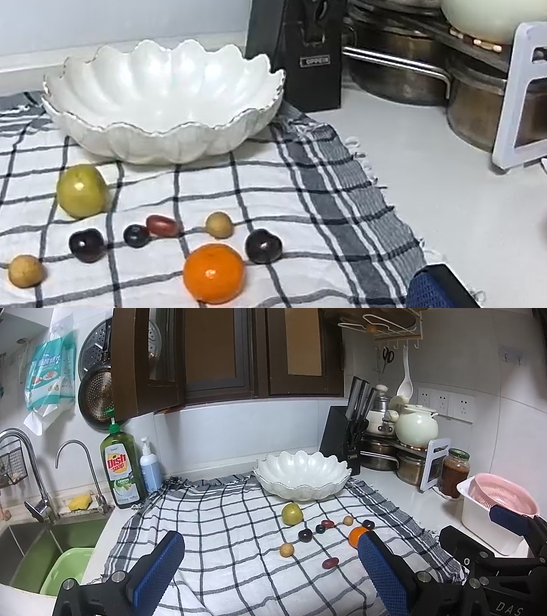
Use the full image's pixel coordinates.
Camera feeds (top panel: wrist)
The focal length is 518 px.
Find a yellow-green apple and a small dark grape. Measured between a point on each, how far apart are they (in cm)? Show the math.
Yellow-green apple: pixel (82, 191), depth ~ 44.5 cm
Small dark grape: pixel (137, 235), depth ~ 42.3 cm
Difference across the image ~ 6.0 cm
Depth difference = 44.5 - 42.3 = 2.2 cm
Total distance = sqrt(difference across the image**2 + depth difference**2) = sqrt(6.0**2 + 2.2**2) = 6.4 cm
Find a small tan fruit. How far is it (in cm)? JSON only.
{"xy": [217, 225], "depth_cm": 42.9}
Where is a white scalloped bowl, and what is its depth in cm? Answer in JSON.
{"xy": [163, 100], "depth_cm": 68.7}
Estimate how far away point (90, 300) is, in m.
0.36
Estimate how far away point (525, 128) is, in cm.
48.5
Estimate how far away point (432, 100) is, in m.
0.68
